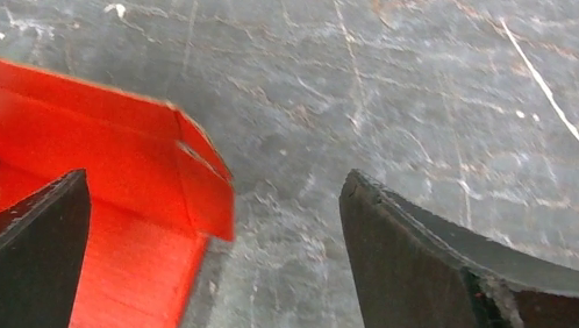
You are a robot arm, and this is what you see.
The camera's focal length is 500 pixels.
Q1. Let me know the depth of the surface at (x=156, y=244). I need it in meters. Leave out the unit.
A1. 0.246

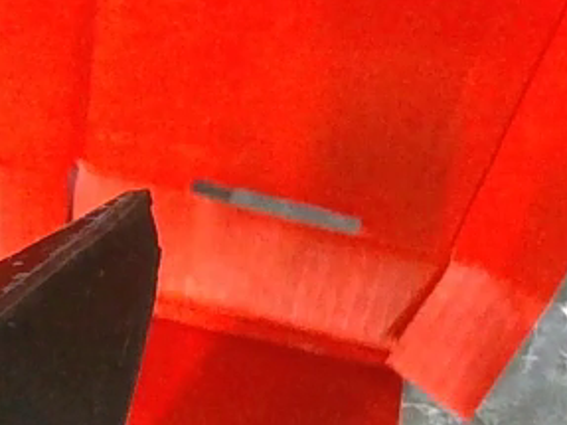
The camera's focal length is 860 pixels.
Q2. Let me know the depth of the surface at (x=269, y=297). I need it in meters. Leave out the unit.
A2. 0.182

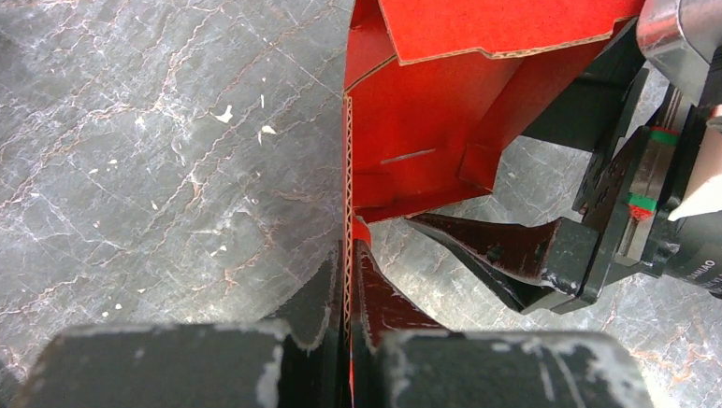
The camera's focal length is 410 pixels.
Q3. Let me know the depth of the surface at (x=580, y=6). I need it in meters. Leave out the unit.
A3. 0.099

